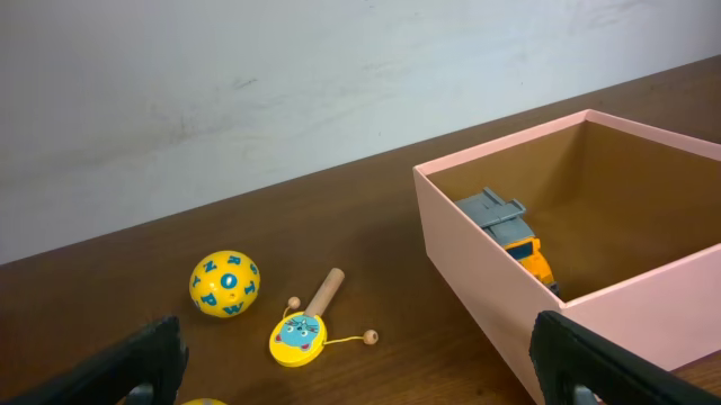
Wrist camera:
**Question:** With respect to the wooden handle at <327, 291>, what is the relative position of the one-eyed yellow ball at <227, 275> along the camera's left/right, up/down and forward/back axes? I need it in centimeters. Count right and up and forward as positive. Answer in JSON.
**Answer:** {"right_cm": -9.0, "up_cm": 1.9, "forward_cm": -1.5}

**Question:** Would the robot find the one-eyed yellow ball too wide for its fingers, which open to 10 cm? Answer in JSON.
**Answer:** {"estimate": false}

